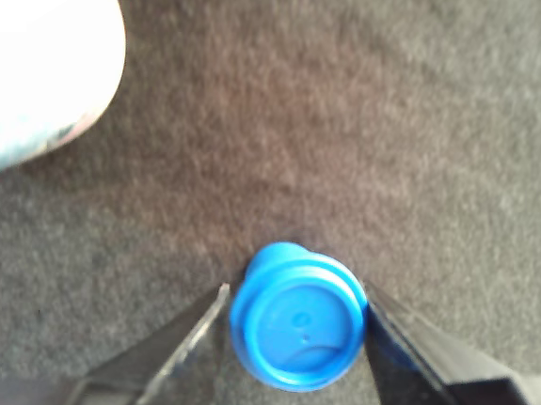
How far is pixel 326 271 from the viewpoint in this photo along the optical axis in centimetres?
10.8

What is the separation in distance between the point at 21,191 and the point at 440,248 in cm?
14.3

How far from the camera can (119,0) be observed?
126 mm

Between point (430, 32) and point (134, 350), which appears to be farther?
point (430, 32)

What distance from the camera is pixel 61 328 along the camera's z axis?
0.14 meters

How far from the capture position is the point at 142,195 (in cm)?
13.7

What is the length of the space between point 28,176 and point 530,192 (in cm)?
17.3

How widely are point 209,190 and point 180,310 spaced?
0.04 meters

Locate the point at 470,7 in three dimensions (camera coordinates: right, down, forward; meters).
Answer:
(0.068, -0.066, 0.143)

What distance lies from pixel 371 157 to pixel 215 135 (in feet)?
0.18

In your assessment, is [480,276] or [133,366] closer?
[133,366]

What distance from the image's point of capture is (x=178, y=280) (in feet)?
0.47

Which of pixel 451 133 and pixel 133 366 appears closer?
pixel 133 366

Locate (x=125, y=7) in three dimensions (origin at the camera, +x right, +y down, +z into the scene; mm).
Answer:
(-43, -58, 126)

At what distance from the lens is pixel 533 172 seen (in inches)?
6.21

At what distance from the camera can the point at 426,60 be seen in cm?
14.3

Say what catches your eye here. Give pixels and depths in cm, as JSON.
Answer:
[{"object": "blue coffee capsule", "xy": [297, 324], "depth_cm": 10.8}]

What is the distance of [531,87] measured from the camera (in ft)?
0.50
